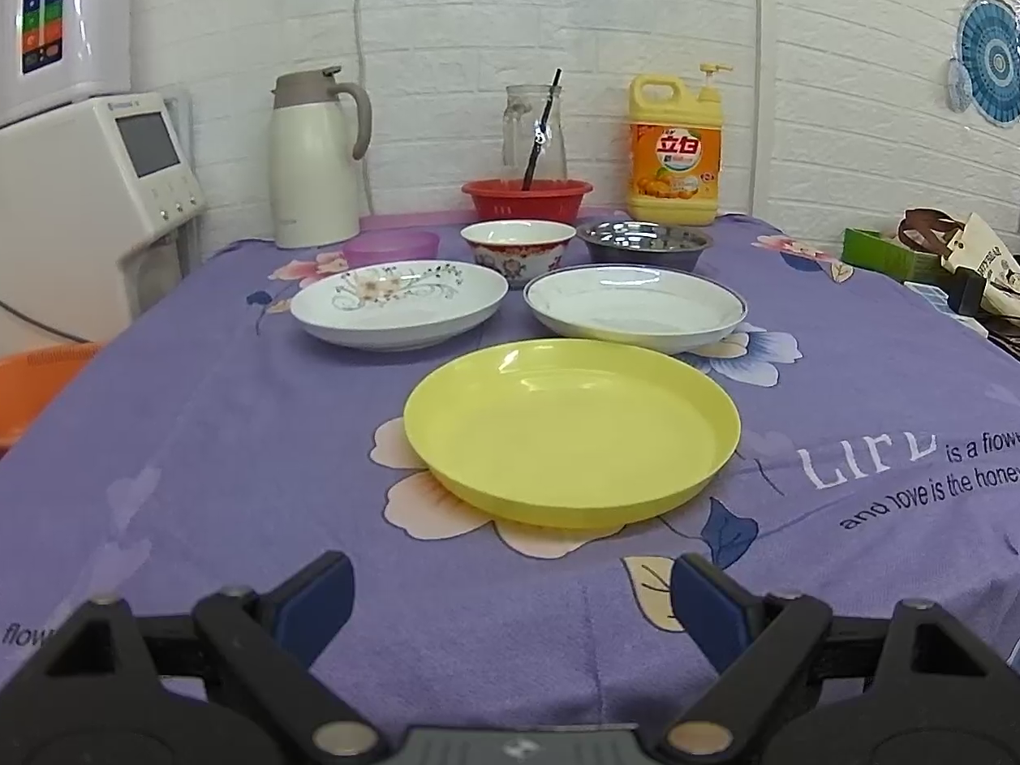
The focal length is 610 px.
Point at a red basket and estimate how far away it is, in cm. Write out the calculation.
Pixel: (500, 199)
Opposite edges: (473, 200), (581, 202)
Size in the image = √((581 - 473)² + (202 - 200)²) = 108 px
Physical size ≈ 14.6 cm
Depth = focal length · physical size / size in the image = 610 · 14.6 / 108 = 82.5 cm
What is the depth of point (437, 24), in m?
0.775
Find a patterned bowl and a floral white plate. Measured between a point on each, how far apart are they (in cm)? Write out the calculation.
Patterned bowl: at (522, 251), depth ≈ 52.9 cm
Floral white plate: at (662, 309), depth ≈ 49.2 cm
Gap in the image plane ≈ 13.0 cm
Depth gap = 52.9 - 49.2 = 3.7 cm
Distance = √(gap in the image plane² + depth gap²) = √(13.0² + 3.7²) = 13.5 cm
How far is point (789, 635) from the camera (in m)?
0.082
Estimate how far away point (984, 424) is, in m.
0.327
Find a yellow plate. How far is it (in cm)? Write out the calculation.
Pixel: (554, 434)
Opposite edges: (406, 434), (739, 434)
Size in the image = 739 - 406 = 333 px
Physical size ≈ 17.1 cm
Depth = focal length · physical size / size in the image = 610 · 17.1 / 333 = 31.3 cm
